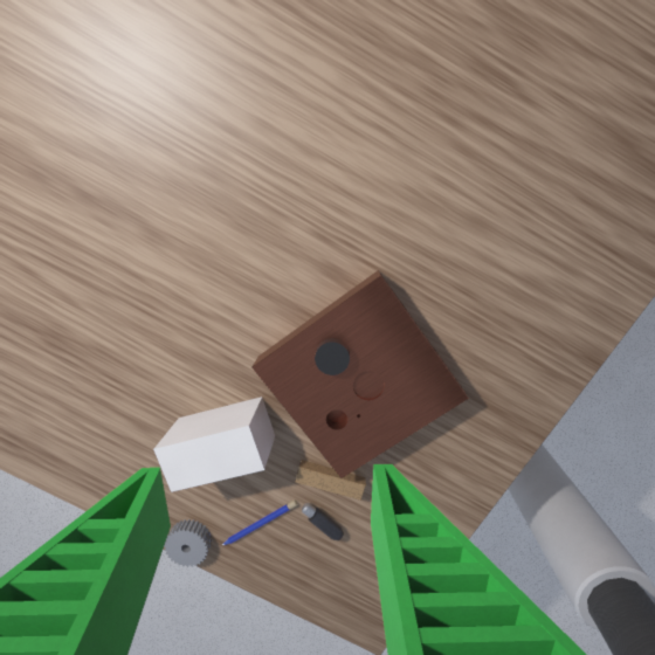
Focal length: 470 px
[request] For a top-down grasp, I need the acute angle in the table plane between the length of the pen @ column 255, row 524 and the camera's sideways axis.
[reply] 34°
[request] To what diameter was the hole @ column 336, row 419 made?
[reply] 2 centimetres
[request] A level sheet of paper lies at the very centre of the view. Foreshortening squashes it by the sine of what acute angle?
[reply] 75°
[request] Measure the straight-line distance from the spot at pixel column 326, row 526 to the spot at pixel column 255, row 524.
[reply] 8 centimetres
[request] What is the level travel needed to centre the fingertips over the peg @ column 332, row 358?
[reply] 8 centimetres
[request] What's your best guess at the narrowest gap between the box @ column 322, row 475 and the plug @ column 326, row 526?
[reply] 3 centimetres
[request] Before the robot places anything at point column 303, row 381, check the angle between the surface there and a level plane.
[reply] 0°
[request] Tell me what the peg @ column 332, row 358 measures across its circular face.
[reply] 3 centimetres
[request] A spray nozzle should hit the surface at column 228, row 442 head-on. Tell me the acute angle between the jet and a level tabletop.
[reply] 90°
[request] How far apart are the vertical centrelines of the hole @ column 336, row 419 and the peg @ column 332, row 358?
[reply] 7 centimetres
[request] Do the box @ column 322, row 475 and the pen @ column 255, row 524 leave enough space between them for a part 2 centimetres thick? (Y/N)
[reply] Y
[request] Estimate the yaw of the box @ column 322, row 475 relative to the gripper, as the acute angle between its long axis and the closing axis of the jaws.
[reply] 16°
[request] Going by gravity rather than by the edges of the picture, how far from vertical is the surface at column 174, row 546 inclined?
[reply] 89°
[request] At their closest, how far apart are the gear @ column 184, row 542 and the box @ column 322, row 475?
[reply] 13 centimetres
